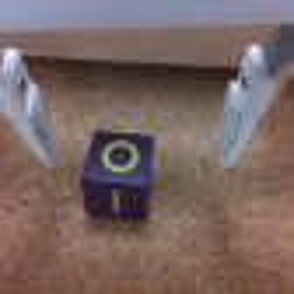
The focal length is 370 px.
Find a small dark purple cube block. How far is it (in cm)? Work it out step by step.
Pixel: (117, 180)
Opposite edges: (112, 214), (120, 133)
Size in the image = sqrt((120 - 112)**2 + (214 - 133)**2) = 81 px
Physical size ~ 4.4 cm
Depth = focal length * physical size / size in the image = 370 * 4.4 / 81 = 20.1 cm
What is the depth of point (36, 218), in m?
0.21
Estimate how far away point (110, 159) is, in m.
0.20
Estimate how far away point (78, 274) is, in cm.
18.6
